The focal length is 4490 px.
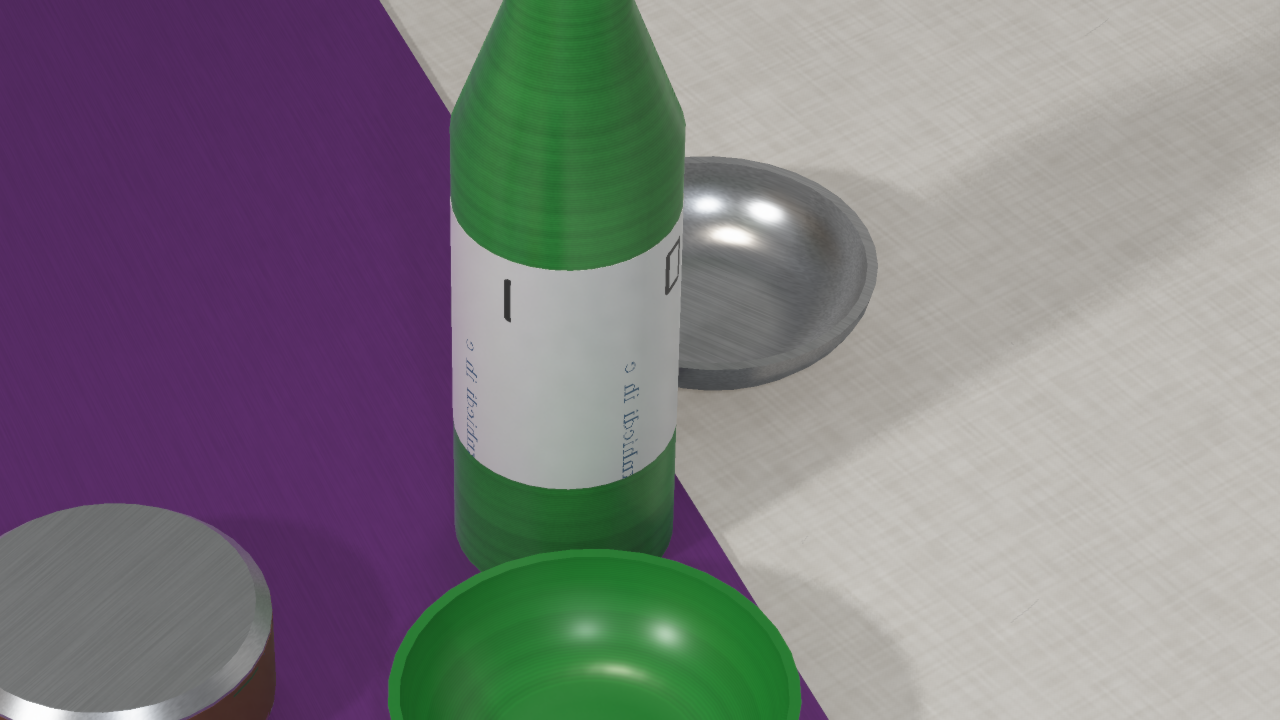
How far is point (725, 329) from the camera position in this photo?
4.224 ft

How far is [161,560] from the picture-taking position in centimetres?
116.7

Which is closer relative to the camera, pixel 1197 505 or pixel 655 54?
pixel 655 54

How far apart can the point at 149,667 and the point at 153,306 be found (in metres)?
0.186

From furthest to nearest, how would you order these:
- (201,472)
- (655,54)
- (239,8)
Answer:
(239,8), (201,472), (655,54)

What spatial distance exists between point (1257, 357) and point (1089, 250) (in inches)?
2.56

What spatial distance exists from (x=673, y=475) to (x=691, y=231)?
0.403ft

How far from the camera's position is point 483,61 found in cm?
112.2

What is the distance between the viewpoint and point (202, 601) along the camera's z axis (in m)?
1.155

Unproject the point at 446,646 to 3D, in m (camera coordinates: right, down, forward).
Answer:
(-0.050, 0.074, 1.167)

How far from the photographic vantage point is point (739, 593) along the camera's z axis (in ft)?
3.841

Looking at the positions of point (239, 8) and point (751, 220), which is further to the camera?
point (239, 8)

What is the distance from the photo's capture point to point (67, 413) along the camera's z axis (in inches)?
49.65

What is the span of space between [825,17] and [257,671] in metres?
0.359

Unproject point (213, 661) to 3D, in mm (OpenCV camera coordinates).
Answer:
(-108, 76, 1139)

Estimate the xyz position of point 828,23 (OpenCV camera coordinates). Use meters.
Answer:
(0.059, -0.106, 1.410)

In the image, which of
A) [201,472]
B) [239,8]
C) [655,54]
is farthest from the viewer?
[239,8]

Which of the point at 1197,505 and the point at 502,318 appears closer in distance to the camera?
the point at 502,318

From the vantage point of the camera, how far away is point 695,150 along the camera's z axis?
53.55 inches

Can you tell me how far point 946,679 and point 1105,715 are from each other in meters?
0.043

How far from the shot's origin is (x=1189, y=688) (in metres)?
1.192

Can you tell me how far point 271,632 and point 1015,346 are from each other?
10.09 inches

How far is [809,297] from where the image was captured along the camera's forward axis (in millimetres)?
1296
